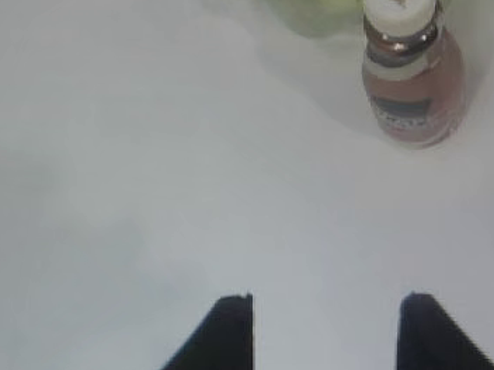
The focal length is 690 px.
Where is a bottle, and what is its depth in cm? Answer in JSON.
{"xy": [414, 59], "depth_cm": 33.7}
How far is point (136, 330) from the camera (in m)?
0.46
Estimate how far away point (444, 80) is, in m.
0.36
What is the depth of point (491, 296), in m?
0.42
